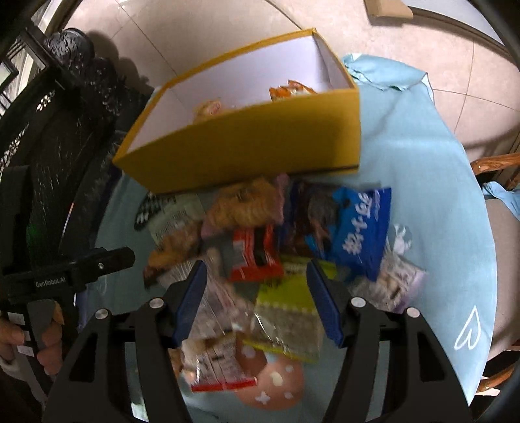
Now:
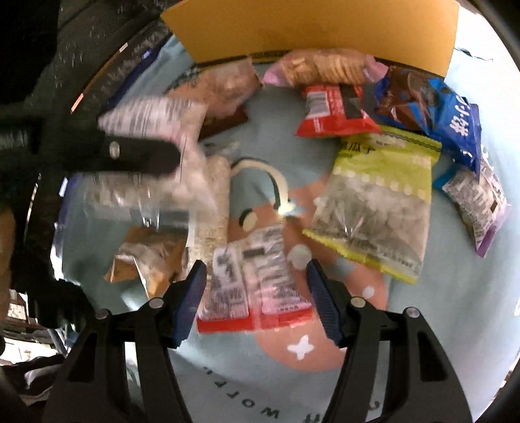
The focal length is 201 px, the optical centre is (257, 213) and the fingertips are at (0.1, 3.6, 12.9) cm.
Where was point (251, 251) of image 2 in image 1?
[216, 357]
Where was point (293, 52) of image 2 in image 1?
[219, 197]
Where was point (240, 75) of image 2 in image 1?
[188, 234]
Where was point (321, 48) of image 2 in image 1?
[240, 185]
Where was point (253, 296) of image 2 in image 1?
[221, 378]
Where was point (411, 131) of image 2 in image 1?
[311, 258]
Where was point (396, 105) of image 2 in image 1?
[296, 244]
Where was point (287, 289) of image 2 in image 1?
[240, 372]
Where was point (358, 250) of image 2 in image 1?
[278, 348]
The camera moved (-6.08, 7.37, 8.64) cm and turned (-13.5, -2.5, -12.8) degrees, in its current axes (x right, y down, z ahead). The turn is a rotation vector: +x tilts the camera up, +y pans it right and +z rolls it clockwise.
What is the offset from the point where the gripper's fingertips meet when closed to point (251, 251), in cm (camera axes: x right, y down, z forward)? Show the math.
Same point in image 1: (216, 357)
Lens distortion: too large to triangulate
Depth ≈ 13.7 cm
Right of the camera = (x − centre x) × depth ÷ focal length = (251 − 257) × 13.7 ÷ 201 = -0.4 cm
Down from the camera = (y − centre y) × depth ÷ focal length = (251 − 213) × 13.7 ÷ 201 = 2.6 cm
From the fingertips = (right, down, depth) − fingertips = (-0.4, 2.6, 13.7) − (0.1, 3.6, 12.9) = (-0.5, -1.0, 0.8) cm
If I closed now, would that point be between the fingertips? maybe
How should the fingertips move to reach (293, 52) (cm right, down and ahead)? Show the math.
Same point in image 1: (219, 197)
Lens distortion: too large to triangulate
Depth ≈ 14.7 cm
Right of the camera ≈ 3.5 cm
Down from the camera ≈ -15.8 cm
From the fingertips = (right, down, depth) − fingertips = (3.5, -15.8, 14.7) − (0.1, 3.6, 12.9) = (3.4, -19.4, 1.8) cm
If I closed now, would that point be between the fingertips? no
